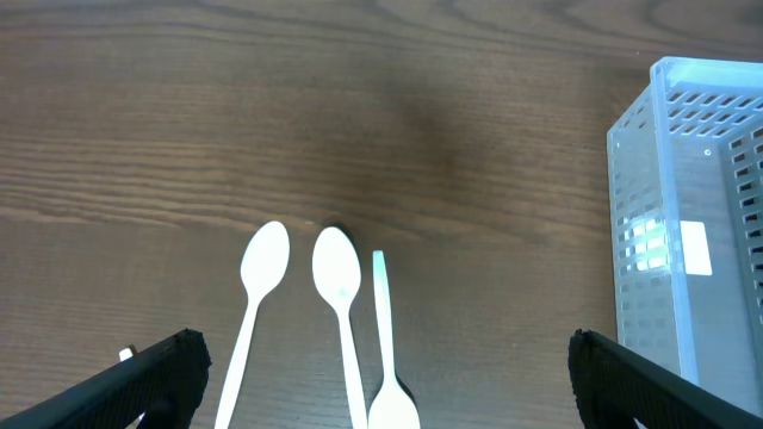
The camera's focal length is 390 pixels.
Query: If the gripper moves 0.07 m in the direction it points, is it still short of the white handle @ <355, 398>, or not? Return a boolean.
Result: True
Query: distance from fingertips to the container @ <684, 138>?
Result: About 0.384 m.
Query: How far left/right must the TCP travel to sit in line with the white handle @ <355, 398>?
Result: Left: 0.021 m.
